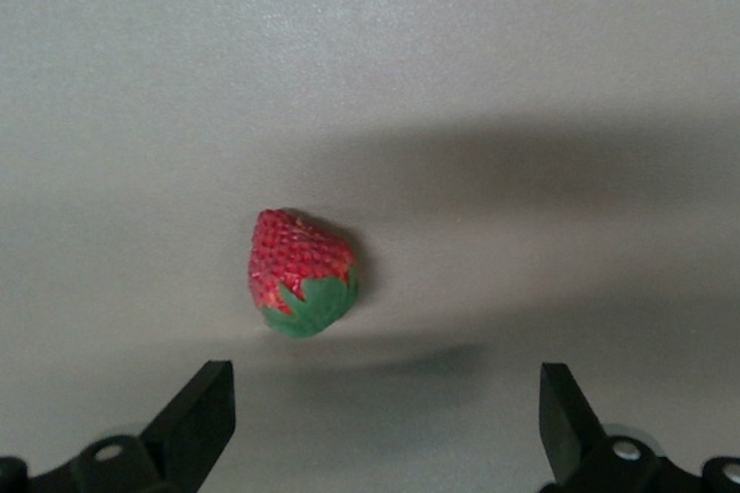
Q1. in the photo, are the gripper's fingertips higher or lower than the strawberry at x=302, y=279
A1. Lower

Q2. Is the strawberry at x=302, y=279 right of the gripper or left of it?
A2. Left!

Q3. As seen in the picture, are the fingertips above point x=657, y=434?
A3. Yes

